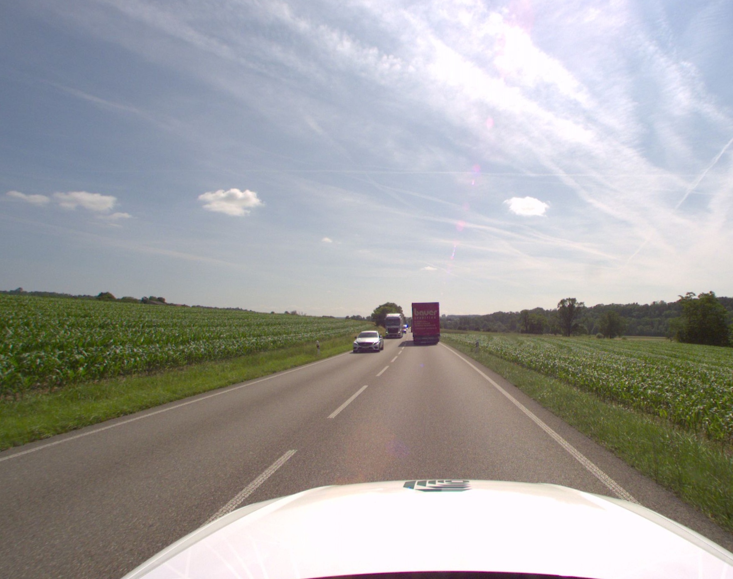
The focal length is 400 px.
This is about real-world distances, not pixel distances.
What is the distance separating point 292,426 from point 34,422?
4.01 m

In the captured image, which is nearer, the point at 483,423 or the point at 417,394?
the point at 483,423

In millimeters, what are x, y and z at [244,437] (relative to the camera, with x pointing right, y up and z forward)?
(-1712, -2141, 6063)

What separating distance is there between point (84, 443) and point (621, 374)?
51.5 ft

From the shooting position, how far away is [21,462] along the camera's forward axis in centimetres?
544

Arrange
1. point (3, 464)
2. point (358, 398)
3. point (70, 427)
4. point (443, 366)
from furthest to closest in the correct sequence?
point (443, 366) → point (358, 398) → point (70, 427) → point (3, 464)

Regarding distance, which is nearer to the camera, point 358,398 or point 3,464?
point 3,464

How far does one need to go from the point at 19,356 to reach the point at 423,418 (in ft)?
36.3

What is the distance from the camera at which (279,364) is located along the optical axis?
17663mm

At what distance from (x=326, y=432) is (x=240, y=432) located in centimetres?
135

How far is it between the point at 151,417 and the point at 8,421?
7.64ft

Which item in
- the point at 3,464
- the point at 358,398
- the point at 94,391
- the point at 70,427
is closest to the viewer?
the point at 3,464

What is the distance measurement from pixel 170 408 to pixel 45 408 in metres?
2.35

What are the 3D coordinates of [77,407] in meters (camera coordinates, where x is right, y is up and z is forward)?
(-5.57, -2.34, 8.82)

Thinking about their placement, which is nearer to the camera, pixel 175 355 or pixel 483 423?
pixel 483 423

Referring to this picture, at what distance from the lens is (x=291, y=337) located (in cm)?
3389

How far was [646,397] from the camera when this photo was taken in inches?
386

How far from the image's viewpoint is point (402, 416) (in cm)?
676

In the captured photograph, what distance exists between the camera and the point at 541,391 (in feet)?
26.7

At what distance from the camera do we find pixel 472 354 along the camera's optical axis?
20737mm

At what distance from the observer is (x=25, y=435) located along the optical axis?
6.55 metres

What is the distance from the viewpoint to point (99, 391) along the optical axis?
11.0 meters

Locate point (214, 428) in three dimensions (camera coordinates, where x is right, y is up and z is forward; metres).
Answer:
(-2.37, -2.23, 6.78)
